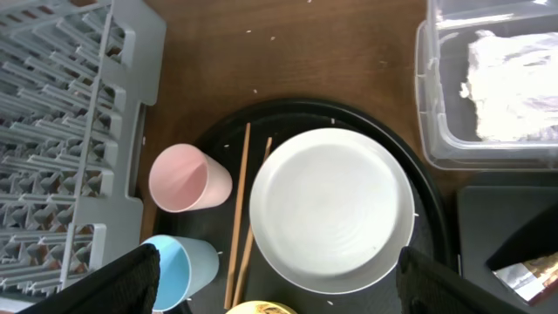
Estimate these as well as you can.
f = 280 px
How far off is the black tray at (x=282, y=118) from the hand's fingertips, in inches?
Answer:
12.0
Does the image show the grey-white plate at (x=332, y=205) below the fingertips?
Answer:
no
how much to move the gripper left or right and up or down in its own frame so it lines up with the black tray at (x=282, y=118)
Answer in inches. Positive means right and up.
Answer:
(0.2, -1.6)
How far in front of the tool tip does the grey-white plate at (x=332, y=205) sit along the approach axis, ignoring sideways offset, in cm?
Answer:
21.4
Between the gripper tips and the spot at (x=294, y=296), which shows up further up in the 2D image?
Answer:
the gripper tips
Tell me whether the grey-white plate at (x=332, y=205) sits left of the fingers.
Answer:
no
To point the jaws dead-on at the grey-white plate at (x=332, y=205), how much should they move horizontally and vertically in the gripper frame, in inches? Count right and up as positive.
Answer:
(2.6, -4.9)
